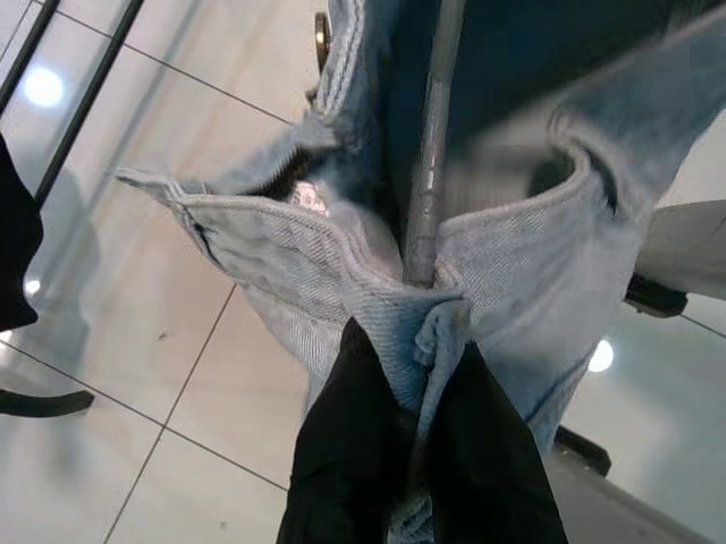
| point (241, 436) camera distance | 73.1 cm |
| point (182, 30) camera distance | 76.8 cm |
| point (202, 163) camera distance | 75.1 cm |
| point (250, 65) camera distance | 75.9 cm |
